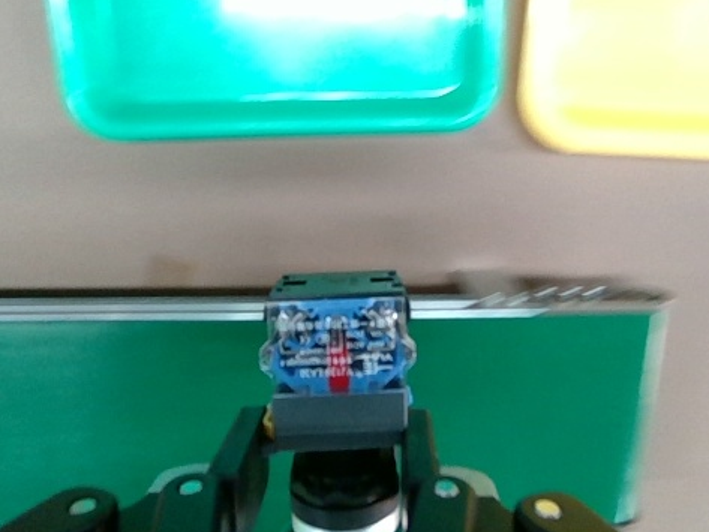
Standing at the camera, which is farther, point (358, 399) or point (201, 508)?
point (358, 399)

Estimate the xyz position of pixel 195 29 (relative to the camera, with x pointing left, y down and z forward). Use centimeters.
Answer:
(9.4, -14.1, 34.0)

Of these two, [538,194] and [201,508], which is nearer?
[201,508]

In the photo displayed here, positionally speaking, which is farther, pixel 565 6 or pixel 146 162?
pixel 146 162

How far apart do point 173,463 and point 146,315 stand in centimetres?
9.4

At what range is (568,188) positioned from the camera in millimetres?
375

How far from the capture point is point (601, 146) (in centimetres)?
33.8

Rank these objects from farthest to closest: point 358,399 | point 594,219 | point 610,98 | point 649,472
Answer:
1. point 649,472
2. point 594,219
3. point 610,98
4. point 358,399

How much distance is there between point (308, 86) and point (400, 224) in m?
0.106

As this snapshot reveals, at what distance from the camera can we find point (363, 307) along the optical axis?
0.145m

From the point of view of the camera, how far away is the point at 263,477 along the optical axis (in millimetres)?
158

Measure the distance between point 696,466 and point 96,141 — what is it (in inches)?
19.49

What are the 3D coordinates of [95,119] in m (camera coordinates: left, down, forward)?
(0.149, -0.085, 0.334)

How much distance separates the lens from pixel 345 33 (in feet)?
1.119

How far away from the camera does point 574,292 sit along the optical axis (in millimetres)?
341

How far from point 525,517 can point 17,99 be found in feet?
1.218

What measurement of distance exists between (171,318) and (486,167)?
0.697ft

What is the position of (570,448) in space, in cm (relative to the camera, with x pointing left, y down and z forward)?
(-13.3, 11.3, 35.8)

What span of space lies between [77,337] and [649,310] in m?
0.324

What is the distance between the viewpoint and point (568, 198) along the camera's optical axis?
0.378 m

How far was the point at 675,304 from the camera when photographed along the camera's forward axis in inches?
15.91

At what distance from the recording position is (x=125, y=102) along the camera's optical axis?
34.8 centimetres

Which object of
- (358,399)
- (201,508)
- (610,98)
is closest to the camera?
(201,508)
